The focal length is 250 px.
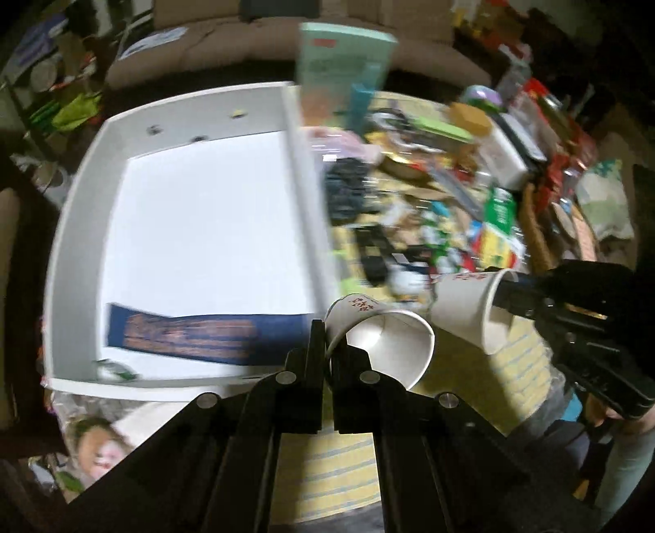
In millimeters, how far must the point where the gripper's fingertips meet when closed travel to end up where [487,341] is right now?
150

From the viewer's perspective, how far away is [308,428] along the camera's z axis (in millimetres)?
67

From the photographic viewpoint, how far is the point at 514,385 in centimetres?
28.6

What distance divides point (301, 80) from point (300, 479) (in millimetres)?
556

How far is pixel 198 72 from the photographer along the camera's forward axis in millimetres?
652

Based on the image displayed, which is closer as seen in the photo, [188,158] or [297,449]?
[297,449]

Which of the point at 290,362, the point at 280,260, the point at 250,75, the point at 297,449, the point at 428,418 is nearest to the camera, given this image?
the point at 428,418

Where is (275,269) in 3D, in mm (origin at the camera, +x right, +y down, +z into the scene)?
(-63, 7, 317)

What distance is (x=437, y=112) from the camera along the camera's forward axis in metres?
0.506

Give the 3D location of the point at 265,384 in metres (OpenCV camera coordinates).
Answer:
(-0.020, 0.041, 0.077)

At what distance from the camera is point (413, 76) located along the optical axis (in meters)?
0.884

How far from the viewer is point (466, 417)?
54 millimetres

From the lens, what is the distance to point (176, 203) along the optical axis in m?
0.333

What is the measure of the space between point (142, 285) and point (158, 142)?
23.6 cm

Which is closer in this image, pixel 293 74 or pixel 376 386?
pixel 376 386

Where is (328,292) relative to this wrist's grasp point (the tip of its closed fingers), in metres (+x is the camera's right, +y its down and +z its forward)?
(0.003, -0.010, 0.086)

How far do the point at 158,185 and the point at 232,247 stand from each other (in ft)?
0.619

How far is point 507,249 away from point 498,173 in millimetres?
210

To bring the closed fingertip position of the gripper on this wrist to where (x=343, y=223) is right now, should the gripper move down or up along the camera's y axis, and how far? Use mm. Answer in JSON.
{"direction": "up", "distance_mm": 92}

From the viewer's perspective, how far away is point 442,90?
3.141 ft

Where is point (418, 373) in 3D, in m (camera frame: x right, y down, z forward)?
(0.048, 0.056, 0.114)

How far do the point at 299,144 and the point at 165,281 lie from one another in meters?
0.248

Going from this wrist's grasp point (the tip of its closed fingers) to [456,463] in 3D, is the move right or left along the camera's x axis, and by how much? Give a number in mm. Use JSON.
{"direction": "right", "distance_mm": 32}

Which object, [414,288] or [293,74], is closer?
[414,288]

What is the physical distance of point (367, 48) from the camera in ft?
0.889

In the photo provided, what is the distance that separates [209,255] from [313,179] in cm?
17.3

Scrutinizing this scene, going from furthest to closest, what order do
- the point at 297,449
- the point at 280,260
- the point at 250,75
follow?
the point at 250,75
the point at 280,260
the point at 297,449
